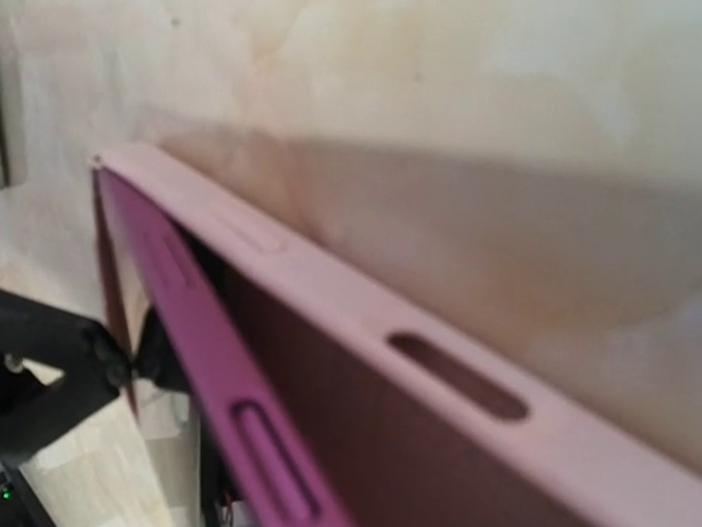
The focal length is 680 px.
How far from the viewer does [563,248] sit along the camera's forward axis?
0.224 feet

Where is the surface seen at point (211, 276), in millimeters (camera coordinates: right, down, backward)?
(-20, 2, -99)

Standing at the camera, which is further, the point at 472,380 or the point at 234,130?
the point at 234,130

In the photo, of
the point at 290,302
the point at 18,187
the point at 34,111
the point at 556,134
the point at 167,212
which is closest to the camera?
the point at 556,134

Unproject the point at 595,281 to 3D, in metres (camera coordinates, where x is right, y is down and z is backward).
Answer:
(0.025, 0.002, -0.066)

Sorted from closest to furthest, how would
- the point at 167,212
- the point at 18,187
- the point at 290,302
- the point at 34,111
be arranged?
the point at 290,302
the point at 167,212
the point at 34,111
the point at 18,187

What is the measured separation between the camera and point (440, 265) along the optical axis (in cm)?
8.3

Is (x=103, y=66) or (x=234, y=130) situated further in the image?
(x=103, y=66)

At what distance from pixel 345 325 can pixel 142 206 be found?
0.160 feet

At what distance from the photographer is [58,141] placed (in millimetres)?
186

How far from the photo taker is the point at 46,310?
13.2cm

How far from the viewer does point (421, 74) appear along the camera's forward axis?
0.250ft

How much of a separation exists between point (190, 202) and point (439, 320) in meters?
0.046

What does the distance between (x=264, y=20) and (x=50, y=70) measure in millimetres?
108

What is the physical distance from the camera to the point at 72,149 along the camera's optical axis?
17.8 cm

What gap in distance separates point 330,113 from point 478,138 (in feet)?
0.081

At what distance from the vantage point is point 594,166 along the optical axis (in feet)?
0.207

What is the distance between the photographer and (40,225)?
227mm

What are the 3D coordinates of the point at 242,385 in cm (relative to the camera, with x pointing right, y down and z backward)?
(-1.2, 1.4, -7.4)

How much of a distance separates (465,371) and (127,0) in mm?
100

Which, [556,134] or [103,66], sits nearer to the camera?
[556,134]

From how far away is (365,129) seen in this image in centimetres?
8.6
